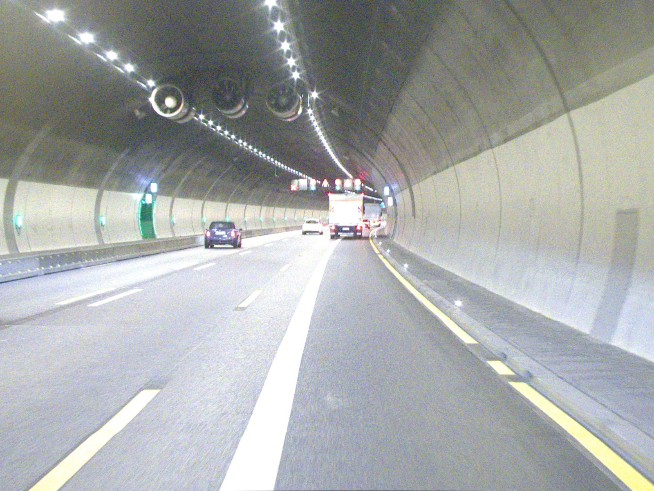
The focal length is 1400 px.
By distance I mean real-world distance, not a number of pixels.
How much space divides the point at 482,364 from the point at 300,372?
214 cm

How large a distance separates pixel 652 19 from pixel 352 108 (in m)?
54.3

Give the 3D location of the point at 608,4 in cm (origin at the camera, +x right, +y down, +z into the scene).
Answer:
(313, -267, 1554)

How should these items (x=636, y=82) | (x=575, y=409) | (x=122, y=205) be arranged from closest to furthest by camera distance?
(x=575, y=409), (x=636, y=82), (x=122, y=205)

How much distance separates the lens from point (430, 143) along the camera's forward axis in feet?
162

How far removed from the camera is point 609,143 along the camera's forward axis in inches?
716

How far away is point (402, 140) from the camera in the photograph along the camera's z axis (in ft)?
206

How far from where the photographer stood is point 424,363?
50.0 ft

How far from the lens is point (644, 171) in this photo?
645 inches

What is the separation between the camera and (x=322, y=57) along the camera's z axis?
168 ft

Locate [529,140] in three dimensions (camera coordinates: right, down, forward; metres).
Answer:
(3.68, -1.90, 25.39)

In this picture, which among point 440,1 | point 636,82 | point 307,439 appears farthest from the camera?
point 440,1

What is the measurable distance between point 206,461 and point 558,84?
12.9 m

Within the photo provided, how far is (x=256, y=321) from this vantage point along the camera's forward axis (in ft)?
69.6

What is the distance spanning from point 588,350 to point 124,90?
151 ft

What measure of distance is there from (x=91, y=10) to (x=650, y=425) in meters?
34.3

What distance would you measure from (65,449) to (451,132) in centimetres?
3109

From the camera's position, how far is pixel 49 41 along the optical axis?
43848 mm

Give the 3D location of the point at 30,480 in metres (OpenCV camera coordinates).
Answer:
(-1.74, 1.37, 8.23)

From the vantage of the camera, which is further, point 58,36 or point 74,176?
point 74,176

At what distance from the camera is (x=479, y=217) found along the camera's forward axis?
37499 mm

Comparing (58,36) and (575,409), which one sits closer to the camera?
(575,409)

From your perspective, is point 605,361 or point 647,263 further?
point 647,263
